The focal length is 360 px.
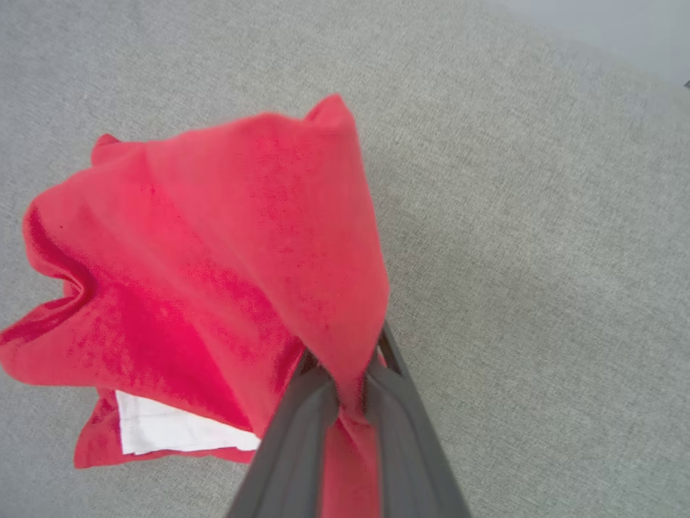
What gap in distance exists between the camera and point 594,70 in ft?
0.73

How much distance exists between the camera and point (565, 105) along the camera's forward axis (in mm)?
217

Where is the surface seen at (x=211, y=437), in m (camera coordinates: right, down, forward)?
(-0.064, 0.086, 0.171)

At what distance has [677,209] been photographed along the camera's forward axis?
199 millimetres

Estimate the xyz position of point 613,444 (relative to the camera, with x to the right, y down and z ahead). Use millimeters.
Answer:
(139, 96, 178)

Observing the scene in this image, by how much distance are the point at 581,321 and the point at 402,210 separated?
0.11 m

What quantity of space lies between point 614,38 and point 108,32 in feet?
1.67

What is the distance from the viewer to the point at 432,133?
0.21m

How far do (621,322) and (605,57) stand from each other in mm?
171

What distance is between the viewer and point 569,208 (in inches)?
7.86

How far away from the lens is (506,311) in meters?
0.19

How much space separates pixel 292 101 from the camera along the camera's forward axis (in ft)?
0.72

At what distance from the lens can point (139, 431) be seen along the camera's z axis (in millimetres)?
175

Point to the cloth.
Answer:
(233,266)

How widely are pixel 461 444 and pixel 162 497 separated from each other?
16.5 cm
